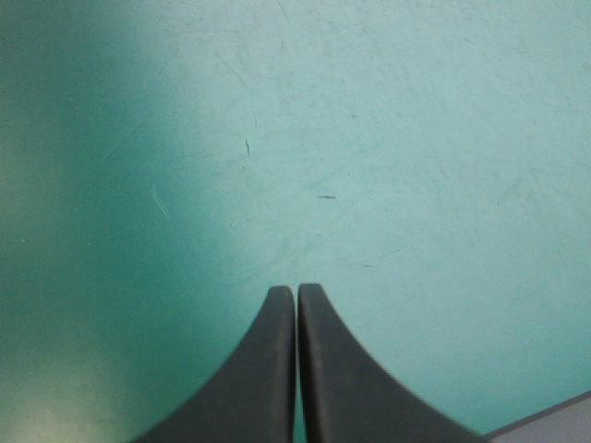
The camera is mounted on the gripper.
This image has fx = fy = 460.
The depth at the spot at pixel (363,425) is 2.4 inches.
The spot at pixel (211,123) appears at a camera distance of 9.7 inches.
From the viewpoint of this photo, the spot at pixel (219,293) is 8.6 inches away.
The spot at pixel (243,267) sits 8.7 inches from the camera.
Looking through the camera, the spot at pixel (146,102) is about 9.8 inches away.
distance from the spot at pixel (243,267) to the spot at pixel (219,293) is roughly 0.6 inches
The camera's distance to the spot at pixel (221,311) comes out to 8.5 inches.
